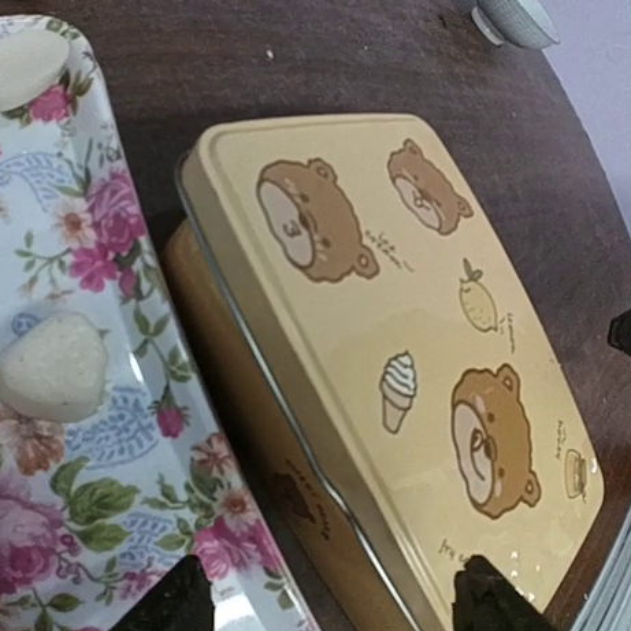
In the plane normal to the approach direction, the tool must move to align with the lid by 1.6 cm to the right and 4.1 cm up.
To bring the tool in line with the round white sweet at (18, 67), nudge it left.
Along where the gripper points, the separation between its tips and the round white sweet at (18, 67) is 7.1 cm.
To point right at the round white sweet at (18, 67), the image-frame shift for the gripper is up.
